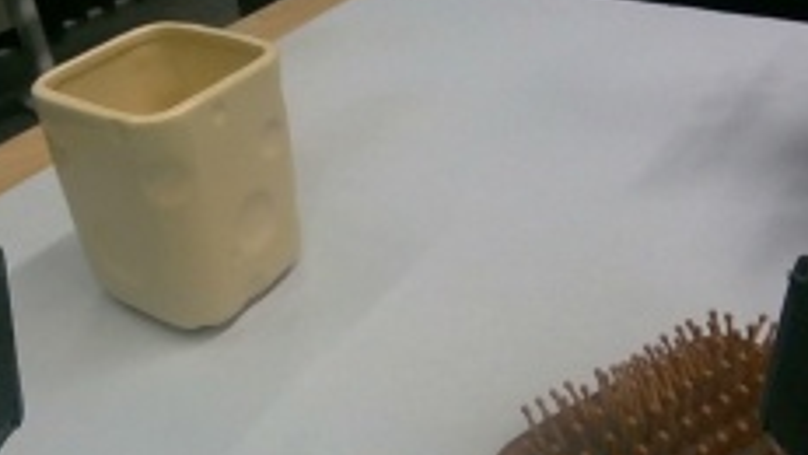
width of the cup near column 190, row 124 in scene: 4.0 inches
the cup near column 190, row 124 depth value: 11.1 inches
